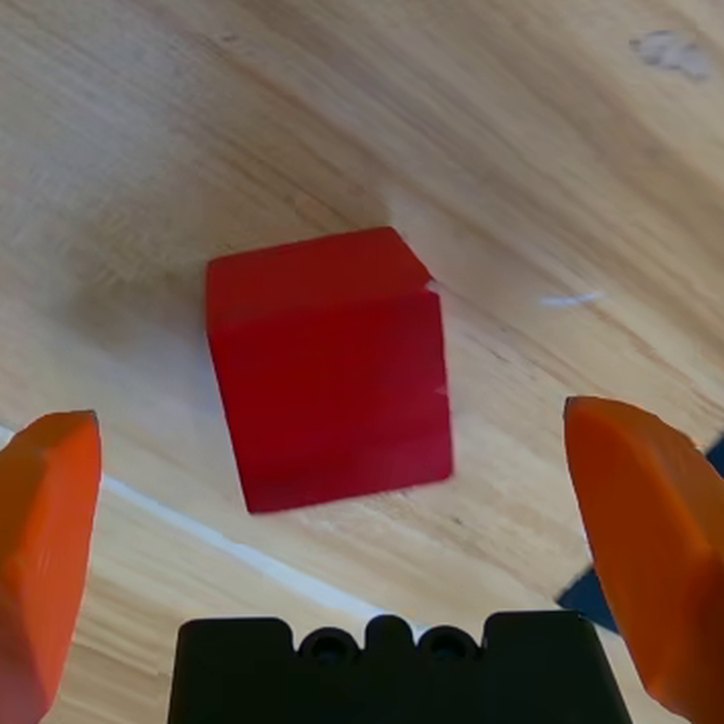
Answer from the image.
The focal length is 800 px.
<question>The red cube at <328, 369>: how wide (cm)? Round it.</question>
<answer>4 cm.</answer>
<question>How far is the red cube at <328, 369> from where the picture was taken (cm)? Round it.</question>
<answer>14 cm.</answer>
